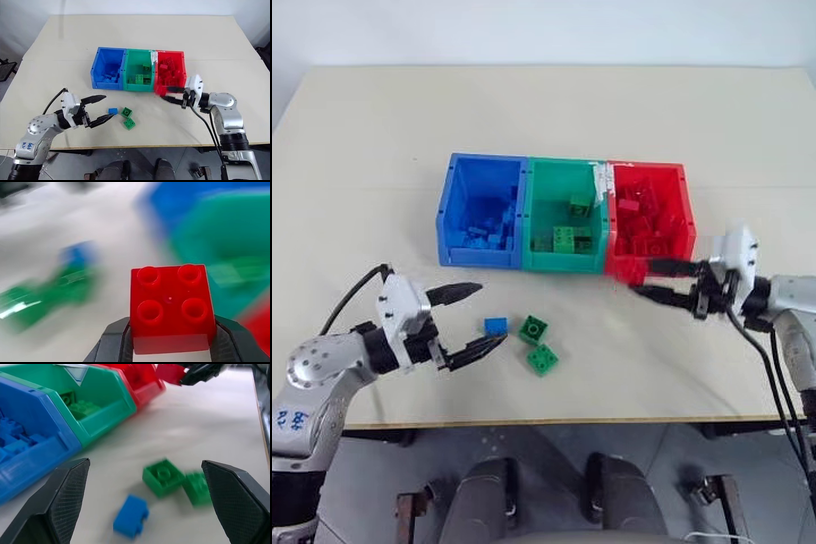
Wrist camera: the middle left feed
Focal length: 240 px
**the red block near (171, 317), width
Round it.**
About 3 centimeters.

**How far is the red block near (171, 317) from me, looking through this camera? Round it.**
About 9 centimeters.

